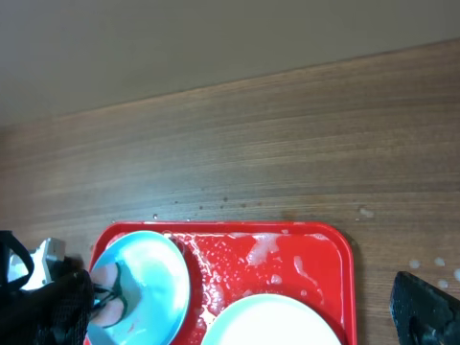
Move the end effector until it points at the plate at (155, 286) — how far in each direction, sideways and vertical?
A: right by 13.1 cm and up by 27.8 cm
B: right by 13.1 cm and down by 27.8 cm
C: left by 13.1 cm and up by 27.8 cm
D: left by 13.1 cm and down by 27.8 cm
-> D
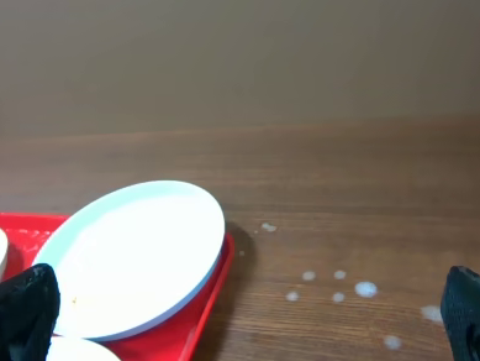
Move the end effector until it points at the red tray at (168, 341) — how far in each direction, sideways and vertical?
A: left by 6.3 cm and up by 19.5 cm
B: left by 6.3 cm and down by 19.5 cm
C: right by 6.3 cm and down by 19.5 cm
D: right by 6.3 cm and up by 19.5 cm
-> B
